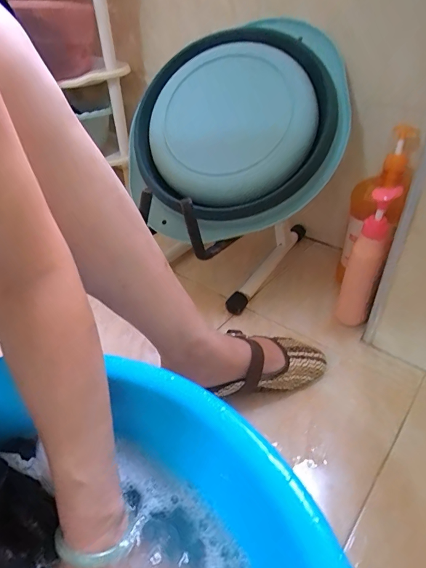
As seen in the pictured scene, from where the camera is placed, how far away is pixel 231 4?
2.322ft

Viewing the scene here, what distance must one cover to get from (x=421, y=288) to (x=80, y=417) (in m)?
0.488

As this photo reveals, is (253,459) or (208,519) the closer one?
(253,459)

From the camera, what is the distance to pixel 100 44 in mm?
819

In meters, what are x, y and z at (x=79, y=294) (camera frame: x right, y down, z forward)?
(-0.105, 0.008, 0.297)

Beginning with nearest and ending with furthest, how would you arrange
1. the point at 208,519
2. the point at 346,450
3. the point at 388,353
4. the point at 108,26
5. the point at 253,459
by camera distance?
the point at 253,459, the point at 208,519, the point at 346,450, the point at 388,353, the point at 108,26

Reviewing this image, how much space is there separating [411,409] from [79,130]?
532 millimetres

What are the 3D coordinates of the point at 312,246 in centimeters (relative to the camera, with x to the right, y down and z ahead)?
(22.3, -8.5, 85.2)

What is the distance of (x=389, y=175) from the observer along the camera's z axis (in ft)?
1.970

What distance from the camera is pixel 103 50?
0.824 m

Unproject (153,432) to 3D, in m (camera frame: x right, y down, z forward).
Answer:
(-0.057, 0.142, 0.364)

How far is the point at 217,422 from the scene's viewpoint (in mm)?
314

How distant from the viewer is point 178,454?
356mm

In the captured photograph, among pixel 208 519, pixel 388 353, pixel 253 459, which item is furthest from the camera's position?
pixel 388 353

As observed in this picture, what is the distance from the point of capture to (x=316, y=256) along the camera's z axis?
81.3cm

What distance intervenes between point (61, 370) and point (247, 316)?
0.423 m

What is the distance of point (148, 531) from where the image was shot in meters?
0.338

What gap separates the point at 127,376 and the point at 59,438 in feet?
0.274

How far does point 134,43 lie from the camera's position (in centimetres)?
87.4

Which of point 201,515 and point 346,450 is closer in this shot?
point 201,515

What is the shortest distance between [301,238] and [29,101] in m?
0.642

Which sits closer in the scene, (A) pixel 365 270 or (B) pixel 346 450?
(B) pixel 346 450

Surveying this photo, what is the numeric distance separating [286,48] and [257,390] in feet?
1.792
